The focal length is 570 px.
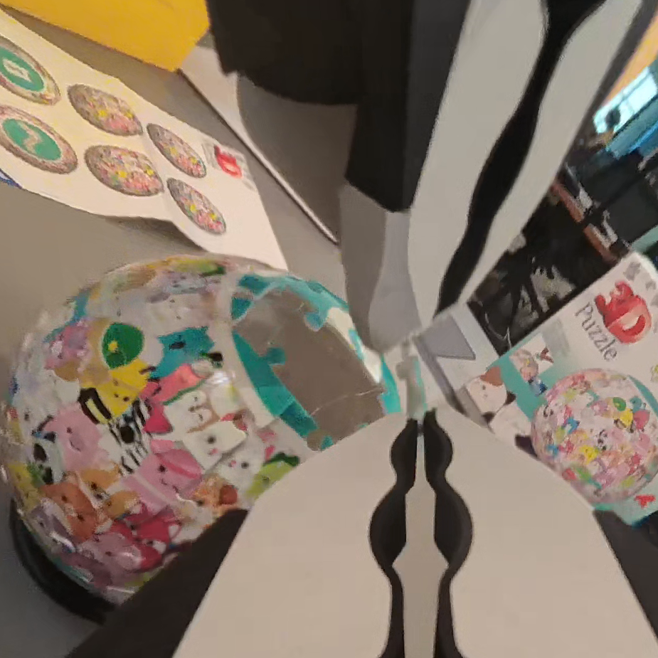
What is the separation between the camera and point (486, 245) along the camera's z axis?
147 mm

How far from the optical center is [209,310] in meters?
0.167

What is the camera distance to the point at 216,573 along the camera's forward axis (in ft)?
0.264

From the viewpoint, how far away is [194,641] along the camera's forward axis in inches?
2.72

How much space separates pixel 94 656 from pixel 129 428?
0.088 metres

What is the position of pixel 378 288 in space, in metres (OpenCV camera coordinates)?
(0.012, -0.007, 0.131)

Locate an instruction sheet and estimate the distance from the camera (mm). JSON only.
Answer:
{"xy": [90, 132], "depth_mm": 421}

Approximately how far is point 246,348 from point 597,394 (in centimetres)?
39.9

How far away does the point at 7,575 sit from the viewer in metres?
0.206

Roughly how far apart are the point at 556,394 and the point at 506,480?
43.3 centimetres

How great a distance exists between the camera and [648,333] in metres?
0.443

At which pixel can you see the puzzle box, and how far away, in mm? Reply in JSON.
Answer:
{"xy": [622, 405], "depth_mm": 451}

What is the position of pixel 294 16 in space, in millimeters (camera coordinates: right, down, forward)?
(-4, -47, 106)

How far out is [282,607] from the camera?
0.073 meters

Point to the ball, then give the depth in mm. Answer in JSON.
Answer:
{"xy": [127, 427], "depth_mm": 153}

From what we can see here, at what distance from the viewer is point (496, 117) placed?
0.116 meters
